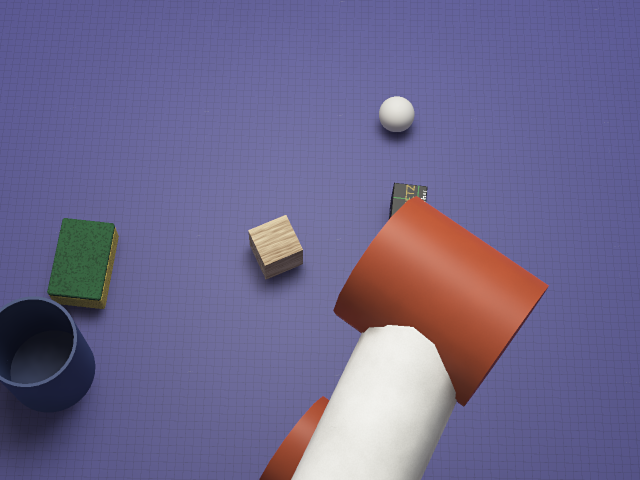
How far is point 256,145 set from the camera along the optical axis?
124.6cm

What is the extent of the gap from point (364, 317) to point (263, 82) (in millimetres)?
602

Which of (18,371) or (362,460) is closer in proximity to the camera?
(362,460)

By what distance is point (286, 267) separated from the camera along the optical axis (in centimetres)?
118.1

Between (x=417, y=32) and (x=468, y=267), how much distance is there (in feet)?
2.132

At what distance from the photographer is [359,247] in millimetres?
1203

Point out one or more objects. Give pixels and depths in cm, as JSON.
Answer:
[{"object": "sponge", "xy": [83, 263], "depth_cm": 115.3}, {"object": "block", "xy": [276, 247], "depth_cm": 115.5}]

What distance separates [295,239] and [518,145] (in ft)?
0.940

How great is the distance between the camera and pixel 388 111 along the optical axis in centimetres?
122.5

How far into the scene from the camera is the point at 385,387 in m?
0.703

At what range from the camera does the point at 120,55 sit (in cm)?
128.5

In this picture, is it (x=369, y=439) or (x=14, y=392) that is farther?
(x=14, y=392)

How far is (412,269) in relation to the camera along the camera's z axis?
2.322ft

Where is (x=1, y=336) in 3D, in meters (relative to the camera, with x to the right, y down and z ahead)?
(-0.312, 0.095, 1.092)

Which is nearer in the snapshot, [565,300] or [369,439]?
[369,439]

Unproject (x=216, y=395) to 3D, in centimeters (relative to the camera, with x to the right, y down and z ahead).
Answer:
(-10.6, 15.9, 114.0)

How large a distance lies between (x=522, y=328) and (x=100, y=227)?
45.6cm

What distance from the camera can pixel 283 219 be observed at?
116.7 cm
